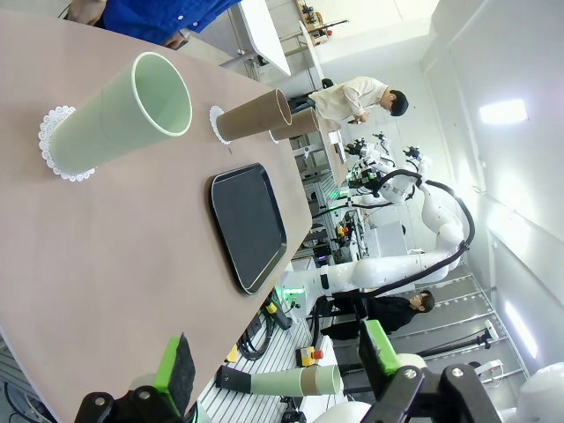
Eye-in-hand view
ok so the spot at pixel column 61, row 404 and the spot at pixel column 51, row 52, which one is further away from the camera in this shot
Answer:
spot at pixel column 51, row 52
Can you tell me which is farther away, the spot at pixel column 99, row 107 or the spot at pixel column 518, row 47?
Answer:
spot at pixel column 518, row 47
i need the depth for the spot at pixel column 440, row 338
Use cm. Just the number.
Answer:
322.3
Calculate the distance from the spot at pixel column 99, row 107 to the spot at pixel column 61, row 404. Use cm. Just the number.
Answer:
29.7
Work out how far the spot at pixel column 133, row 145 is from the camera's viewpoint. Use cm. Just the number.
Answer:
27.6
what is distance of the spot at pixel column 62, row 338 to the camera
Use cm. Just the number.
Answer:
26.2
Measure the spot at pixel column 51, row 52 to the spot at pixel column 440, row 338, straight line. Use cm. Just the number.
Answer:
400.5
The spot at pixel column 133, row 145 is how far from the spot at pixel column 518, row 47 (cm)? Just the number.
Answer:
332.3
